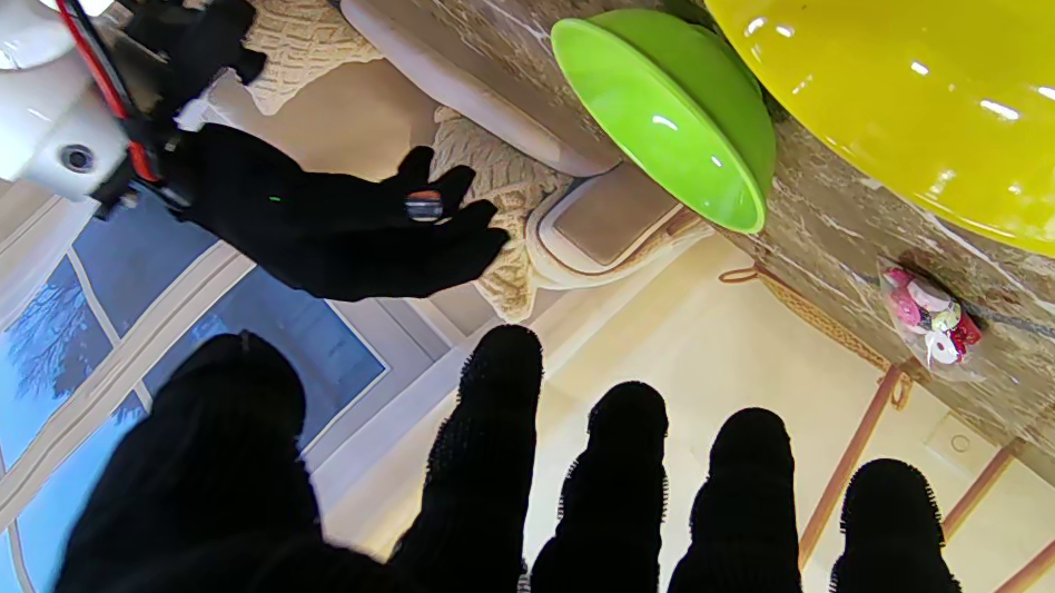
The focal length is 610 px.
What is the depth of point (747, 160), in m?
0.264
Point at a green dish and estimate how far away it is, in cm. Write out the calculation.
Position in the image: (663, 85)
Edge pixels: (600, 14), (765, 198)
Span in pixels = √((765 - 600)² + (198 - 14)²) = 247 px
Physical span ≈ 11.0 cm
Distance from the camera = focal length × physical span / span in pixels = 610 × 11.0 / 247 = 27.2 cm
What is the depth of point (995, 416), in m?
0.432
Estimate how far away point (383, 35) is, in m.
0.762
